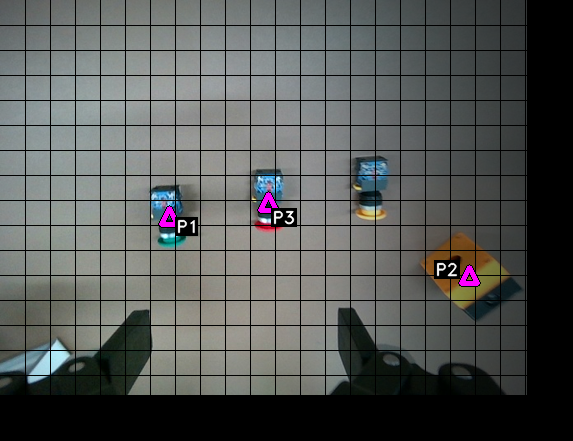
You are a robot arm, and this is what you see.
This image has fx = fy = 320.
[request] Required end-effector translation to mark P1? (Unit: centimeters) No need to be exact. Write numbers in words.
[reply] Left by eleven centimetres / up by one centimetre / forward by twenty-five centimetres
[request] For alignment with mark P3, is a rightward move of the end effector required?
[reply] Yes
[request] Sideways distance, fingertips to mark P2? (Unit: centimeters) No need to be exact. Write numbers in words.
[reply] Right by twenty-six centimetres
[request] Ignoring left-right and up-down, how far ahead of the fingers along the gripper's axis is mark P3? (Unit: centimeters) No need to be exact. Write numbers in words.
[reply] Twenty-four centimetres
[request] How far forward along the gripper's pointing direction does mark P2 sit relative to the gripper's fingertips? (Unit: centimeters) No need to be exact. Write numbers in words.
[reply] Twenty-two centimetres
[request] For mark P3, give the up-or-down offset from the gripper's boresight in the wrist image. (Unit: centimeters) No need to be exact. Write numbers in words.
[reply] Up by three centimetres
